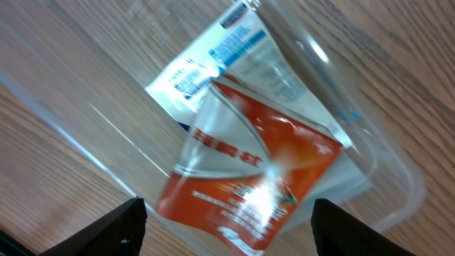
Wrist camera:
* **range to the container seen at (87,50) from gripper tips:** 20.5 cm.
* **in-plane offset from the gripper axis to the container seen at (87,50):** Left: 13.0 cm, up: 4.7 cm.
